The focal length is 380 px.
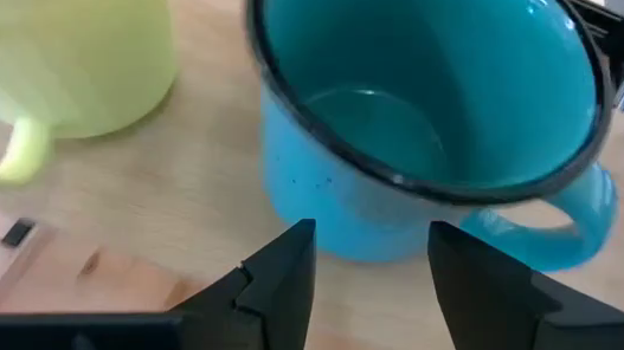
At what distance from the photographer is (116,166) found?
0.592ft

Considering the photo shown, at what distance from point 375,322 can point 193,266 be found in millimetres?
86

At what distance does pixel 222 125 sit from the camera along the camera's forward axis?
198 mm

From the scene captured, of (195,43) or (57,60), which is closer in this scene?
(57,60)

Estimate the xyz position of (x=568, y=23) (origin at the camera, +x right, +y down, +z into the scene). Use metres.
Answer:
(0.087, -0.052, 0.122)

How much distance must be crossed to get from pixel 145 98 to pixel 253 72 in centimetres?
6.5

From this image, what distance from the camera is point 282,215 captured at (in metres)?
0.178

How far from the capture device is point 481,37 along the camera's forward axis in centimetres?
14.4

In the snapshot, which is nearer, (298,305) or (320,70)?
(298,305)

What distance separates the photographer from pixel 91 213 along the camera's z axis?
171 mm

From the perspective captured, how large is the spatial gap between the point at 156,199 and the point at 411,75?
12.9cm

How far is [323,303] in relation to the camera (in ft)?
0.565

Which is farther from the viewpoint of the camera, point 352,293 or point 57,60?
point 352,293

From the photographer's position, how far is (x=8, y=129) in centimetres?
17.4

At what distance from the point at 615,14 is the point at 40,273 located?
659mm

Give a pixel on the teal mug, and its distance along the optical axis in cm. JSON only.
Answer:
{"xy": [432, 130], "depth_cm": 18.3}

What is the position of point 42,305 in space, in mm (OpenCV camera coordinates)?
(-192, 93, 287)

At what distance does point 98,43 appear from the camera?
0.415 feet
